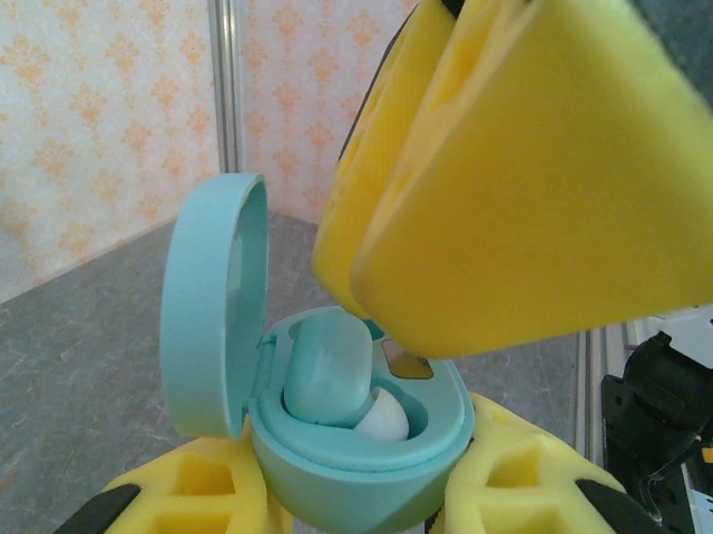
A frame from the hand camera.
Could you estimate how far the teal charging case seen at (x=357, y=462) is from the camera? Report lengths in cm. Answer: 6.1 cm
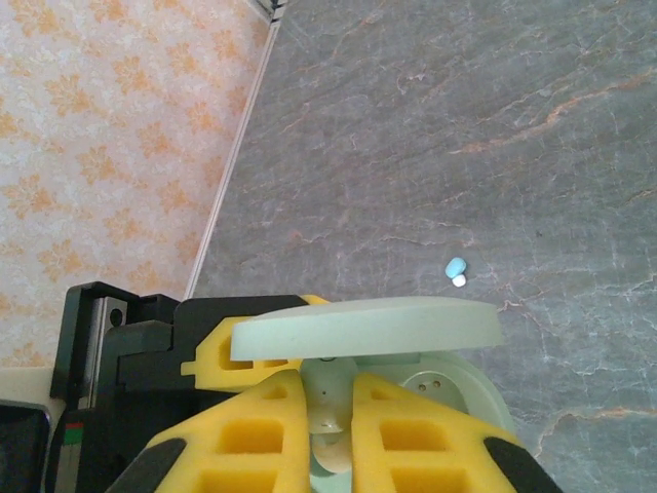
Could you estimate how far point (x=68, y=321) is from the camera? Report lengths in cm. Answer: 12.5 cm
